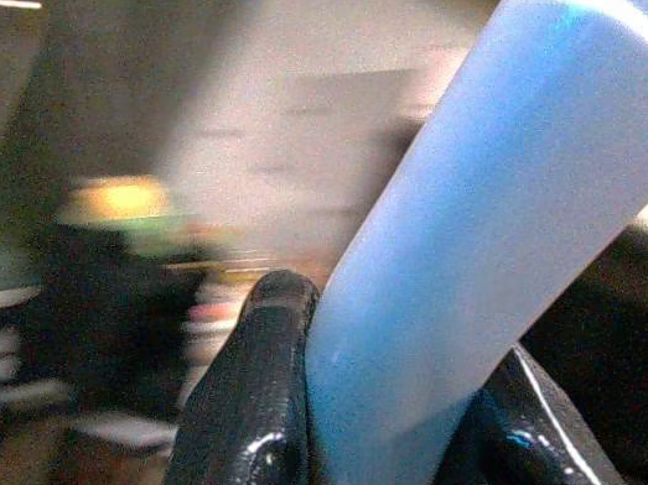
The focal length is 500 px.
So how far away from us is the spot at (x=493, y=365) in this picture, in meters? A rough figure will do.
~0.06 m
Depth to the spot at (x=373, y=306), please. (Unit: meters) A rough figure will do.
~0.06 m
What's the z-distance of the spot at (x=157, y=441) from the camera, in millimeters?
~767 mm
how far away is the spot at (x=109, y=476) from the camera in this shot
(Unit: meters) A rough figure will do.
~0.78 m
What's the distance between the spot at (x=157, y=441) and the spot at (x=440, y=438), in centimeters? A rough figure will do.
~80 cm
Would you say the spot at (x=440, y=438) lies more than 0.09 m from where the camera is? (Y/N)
N
